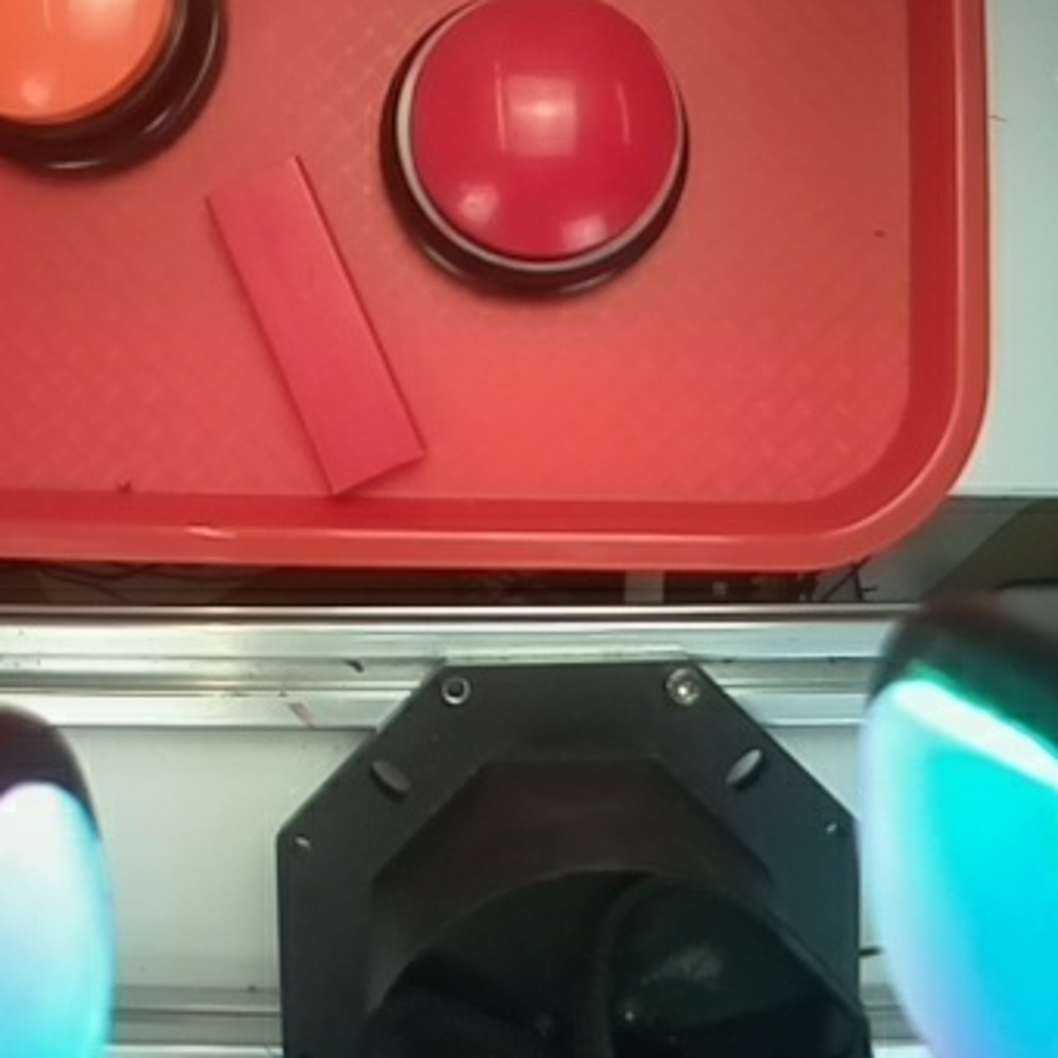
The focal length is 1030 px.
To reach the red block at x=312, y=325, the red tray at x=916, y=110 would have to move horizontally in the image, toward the left.
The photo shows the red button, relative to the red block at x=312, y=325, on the right.
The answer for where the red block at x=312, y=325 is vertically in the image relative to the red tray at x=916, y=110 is down.
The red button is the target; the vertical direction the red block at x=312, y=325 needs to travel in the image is up.
